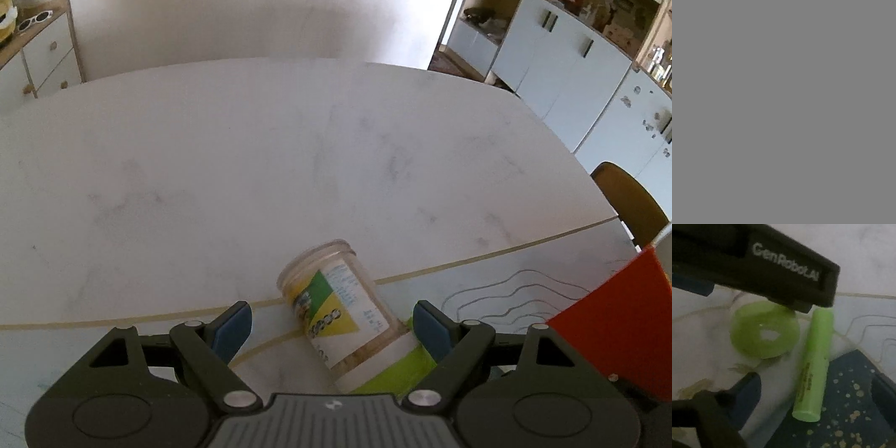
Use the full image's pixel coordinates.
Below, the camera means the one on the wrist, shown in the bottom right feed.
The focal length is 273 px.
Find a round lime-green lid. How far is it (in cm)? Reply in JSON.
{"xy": [763, 334], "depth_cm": 15.9}
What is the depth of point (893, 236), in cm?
28.5
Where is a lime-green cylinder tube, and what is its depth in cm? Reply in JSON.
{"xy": [814, 365], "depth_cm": 16.8}
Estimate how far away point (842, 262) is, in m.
0.254
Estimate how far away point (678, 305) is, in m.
0.218
